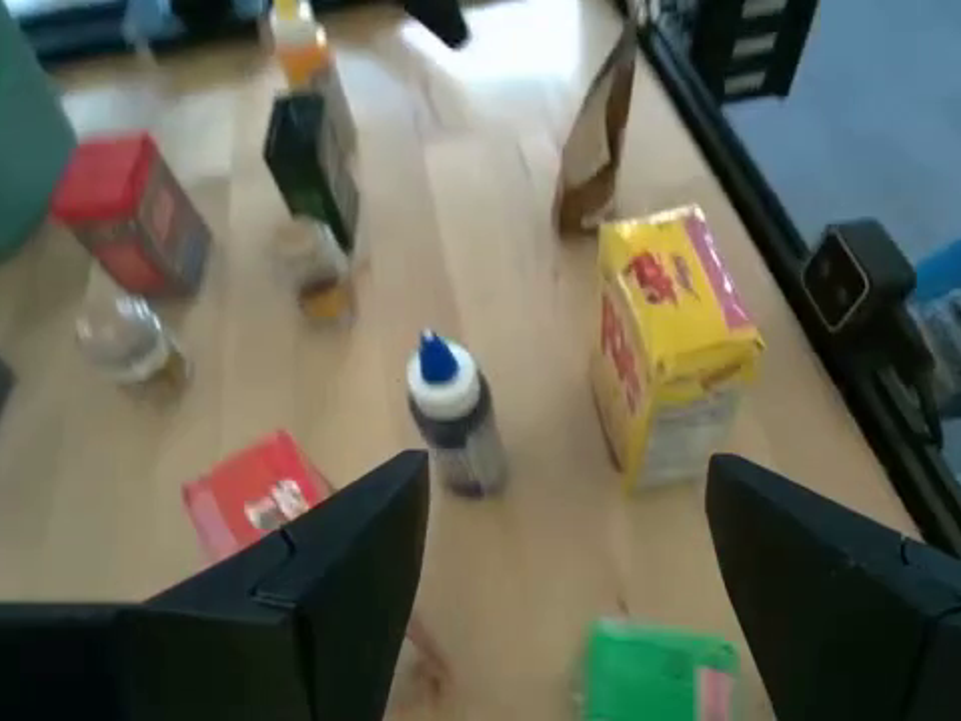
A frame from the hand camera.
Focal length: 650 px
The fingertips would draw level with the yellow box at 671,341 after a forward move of 4.5 in.
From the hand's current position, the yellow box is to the right.
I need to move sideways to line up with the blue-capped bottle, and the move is 1.2 in to the left.
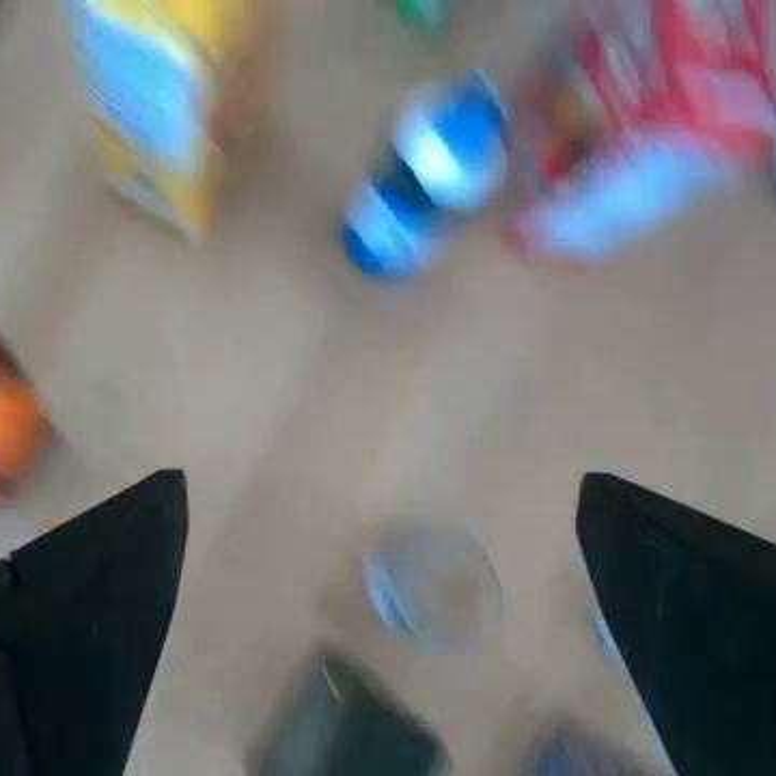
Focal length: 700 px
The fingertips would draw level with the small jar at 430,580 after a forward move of 4.0 in.
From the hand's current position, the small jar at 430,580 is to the right.
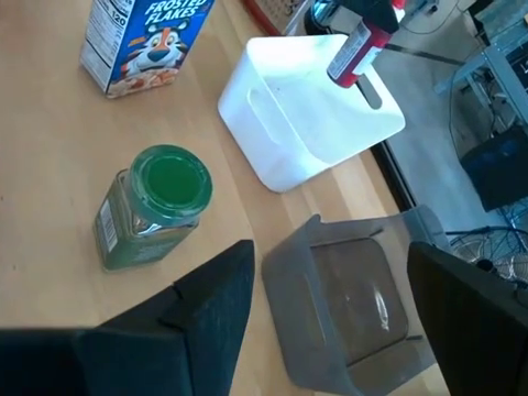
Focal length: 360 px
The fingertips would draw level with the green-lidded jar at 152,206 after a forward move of 2.8 in.
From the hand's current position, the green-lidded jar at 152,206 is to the left.
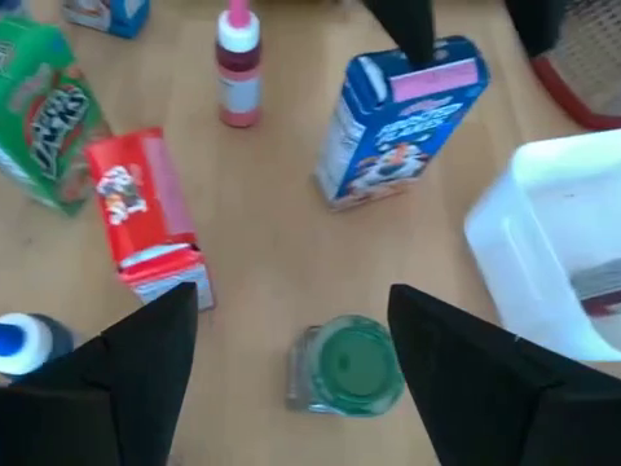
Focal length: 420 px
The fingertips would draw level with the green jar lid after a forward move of 2.3 in.
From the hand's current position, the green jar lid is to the right.
